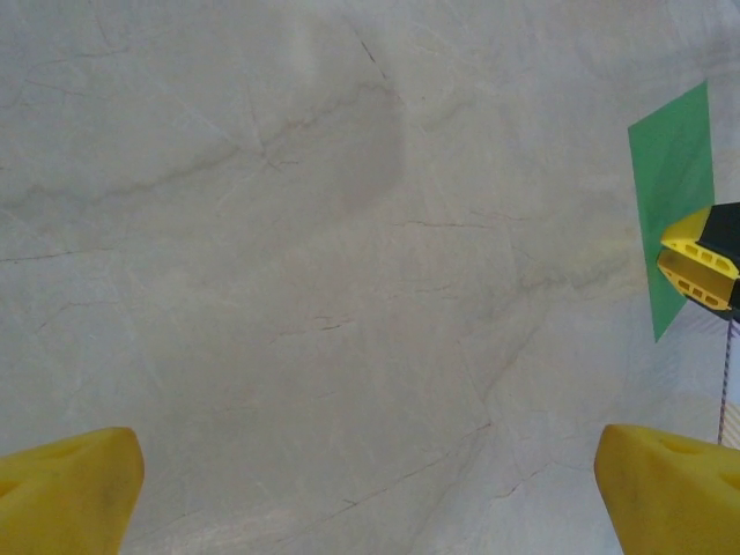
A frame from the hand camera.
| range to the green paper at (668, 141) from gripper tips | 44.4 centimetres |
